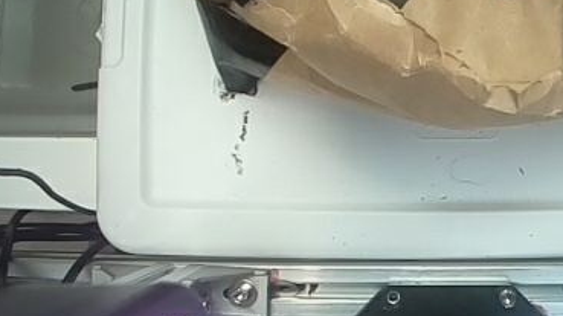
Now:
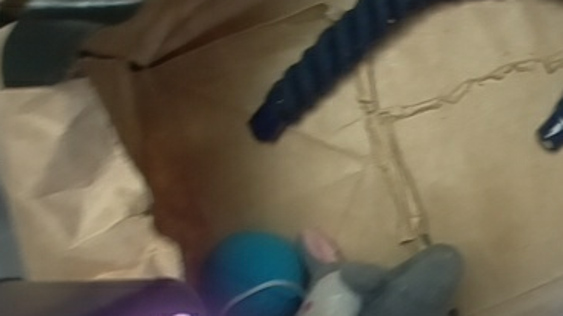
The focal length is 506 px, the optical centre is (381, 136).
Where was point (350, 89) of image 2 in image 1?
out of view
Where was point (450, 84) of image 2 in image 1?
out of view
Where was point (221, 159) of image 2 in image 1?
out of view
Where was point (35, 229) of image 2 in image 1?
out of view
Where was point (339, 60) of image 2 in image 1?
out of view
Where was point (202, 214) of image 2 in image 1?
out of view
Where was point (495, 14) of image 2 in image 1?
out of view
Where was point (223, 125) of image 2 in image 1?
out of view
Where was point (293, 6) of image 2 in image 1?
out of view
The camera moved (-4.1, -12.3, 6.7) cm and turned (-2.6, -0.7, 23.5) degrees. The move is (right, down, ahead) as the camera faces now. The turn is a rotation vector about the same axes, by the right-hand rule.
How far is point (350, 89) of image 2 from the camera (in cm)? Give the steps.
In image 1: out of view, so can't triangulate
Depth ≈ 21.6 cm
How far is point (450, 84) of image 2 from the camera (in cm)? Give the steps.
In image 1: out of view, so can't triangulate
Depth ≈ 21.8 cm
